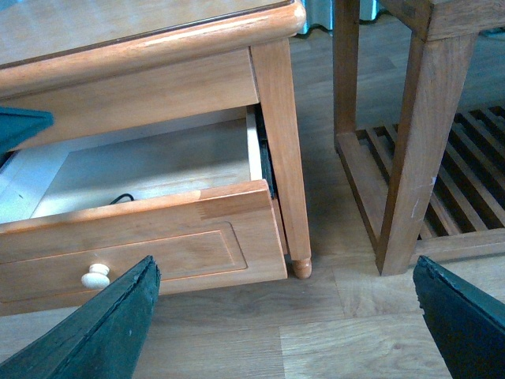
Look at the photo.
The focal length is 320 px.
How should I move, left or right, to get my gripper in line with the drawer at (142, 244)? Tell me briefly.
Going by the photo, left.
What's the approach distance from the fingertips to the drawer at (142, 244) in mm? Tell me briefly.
Approximately 154 mm.
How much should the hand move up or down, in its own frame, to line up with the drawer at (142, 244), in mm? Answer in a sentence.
It's 118 mm down in the gripper's frame.
